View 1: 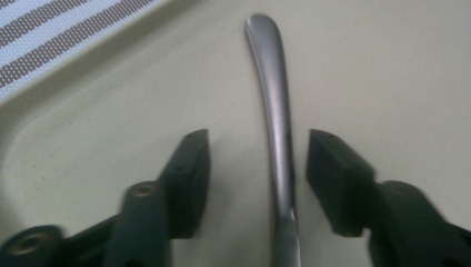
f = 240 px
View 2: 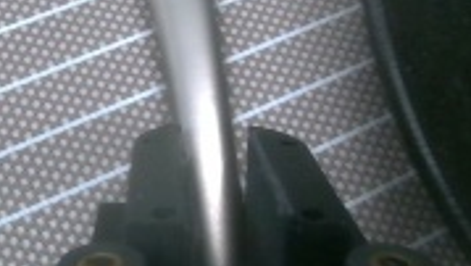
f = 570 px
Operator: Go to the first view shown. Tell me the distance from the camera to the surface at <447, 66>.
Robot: About 13.8 cm.
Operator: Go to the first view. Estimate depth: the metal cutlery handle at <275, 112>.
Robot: The depth is 12.3 cm.
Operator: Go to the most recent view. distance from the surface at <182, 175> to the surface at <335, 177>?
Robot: ~4.5 cm
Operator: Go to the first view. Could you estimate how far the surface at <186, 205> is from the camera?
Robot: Roughly 7.0 cm from the viewpoint.
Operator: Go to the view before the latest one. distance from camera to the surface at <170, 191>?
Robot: About 6.9 cm.
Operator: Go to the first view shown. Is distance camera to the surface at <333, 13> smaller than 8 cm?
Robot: No.
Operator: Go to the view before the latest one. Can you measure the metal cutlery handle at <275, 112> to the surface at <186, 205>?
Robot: I'd say 7.0 cm.
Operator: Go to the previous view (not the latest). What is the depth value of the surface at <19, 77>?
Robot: About 12.4 cm.
